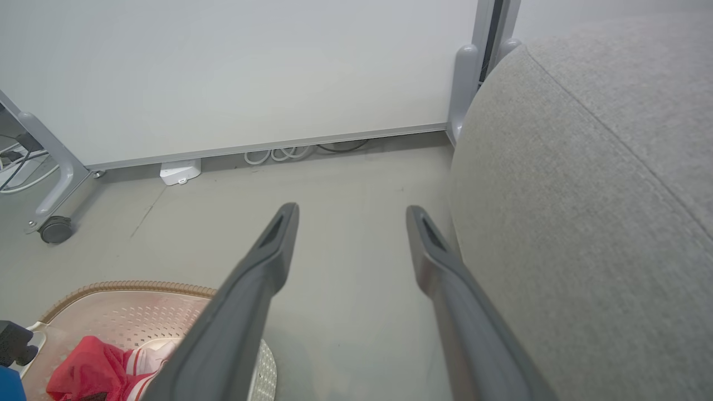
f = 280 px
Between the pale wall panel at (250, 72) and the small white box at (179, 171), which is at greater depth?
My answer is the small white box.
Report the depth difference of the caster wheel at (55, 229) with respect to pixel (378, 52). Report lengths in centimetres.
It's 8.9 cm farther away.
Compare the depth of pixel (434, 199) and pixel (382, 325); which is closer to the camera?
Pixel (382, 325) is in front.
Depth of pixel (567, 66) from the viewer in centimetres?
I'd say 20.2 cm.
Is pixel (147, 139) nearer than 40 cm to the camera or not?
No.
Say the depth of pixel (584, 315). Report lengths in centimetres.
Roughly 13.6 cm.
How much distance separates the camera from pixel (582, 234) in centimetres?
The depth is 14.6 cm.
